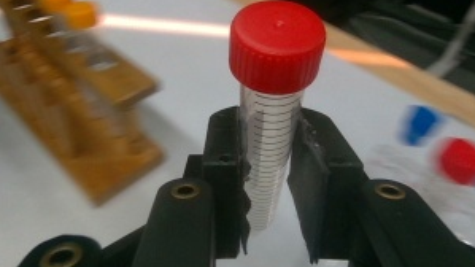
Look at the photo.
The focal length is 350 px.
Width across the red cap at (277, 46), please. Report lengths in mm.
16 millimeters
